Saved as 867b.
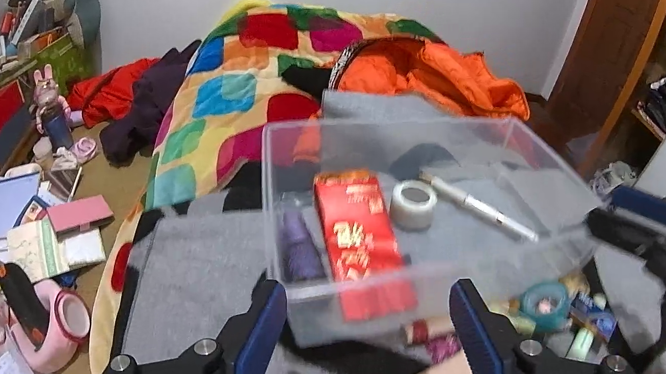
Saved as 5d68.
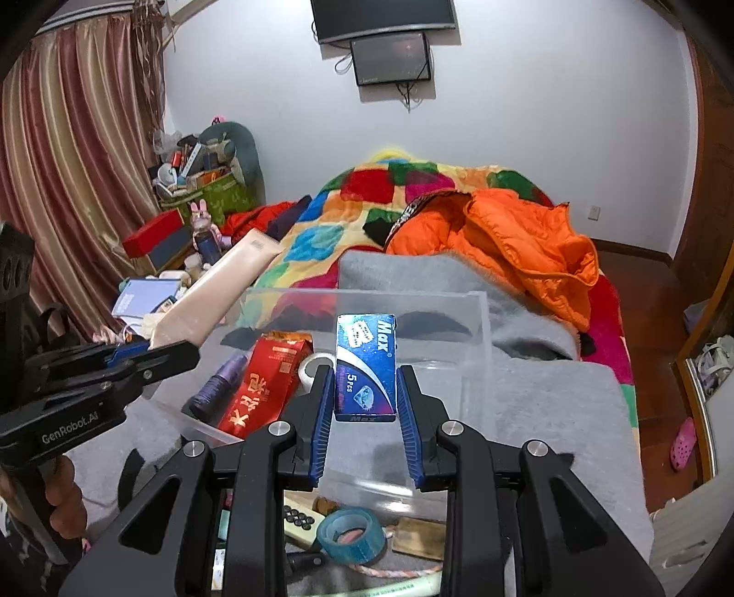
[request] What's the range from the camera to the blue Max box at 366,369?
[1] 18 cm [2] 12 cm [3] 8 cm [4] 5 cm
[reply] 2
